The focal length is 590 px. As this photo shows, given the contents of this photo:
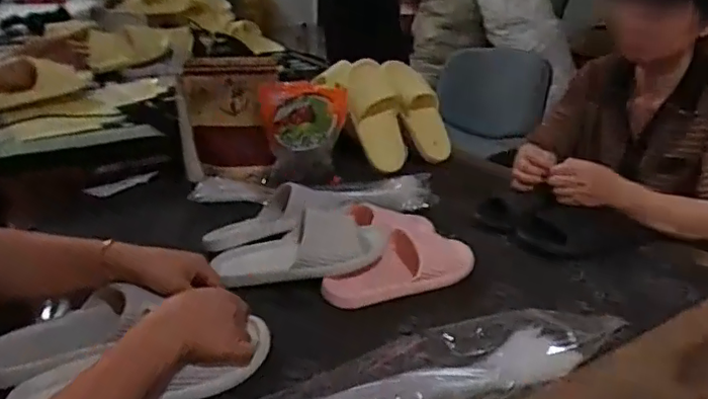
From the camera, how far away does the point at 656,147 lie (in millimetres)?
1258

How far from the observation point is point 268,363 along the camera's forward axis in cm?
71.0

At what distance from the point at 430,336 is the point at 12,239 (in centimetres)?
50.4

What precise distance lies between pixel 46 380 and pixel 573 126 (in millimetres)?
1185

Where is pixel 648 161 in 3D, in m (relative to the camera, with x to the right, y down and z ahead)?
(0.631, -0.081, 1.270)

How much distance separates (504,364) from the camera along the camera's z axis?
709 millimetres

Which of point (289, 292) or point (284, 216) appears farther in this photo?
point (284, 216)

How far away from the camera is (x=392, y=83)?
1.38m

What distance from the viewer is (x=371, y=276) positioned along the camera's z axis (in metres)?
0.87

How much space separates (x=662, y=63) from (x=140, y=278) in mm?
1077

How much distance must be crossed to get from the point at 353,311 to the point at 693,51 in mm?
888

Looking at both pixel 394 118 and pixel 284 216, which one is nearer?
pixel 284 216

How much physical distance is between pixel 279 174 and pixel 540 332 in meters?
0.69

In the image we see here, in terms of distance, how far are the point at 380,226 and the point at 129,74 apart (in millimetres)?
1210

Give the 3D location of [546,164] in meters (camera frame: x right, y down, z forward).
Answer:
(0.354, -0.064, 1.092)

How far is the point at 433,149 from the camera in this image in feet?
4.63

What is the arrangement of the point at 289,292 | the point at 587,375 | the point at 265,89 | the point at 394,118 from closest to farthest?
1. the point at 587,375
2. the point at 289,292
3. the point at 265,89
4. the point at 394,118

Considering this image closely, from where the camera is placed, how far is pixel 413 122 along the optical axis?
1388 mm

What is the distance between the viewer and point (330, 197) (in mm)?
1047

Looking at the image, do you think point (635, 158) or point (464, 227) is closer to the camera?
point (464, 227)

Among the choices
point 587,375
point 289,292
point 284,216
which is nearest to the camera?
point 587,375

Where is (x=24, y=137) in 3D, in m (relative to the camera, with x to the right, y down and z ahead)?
(-0.622, -0.118, 1.122)

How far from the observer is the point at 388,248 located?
921 millimetres
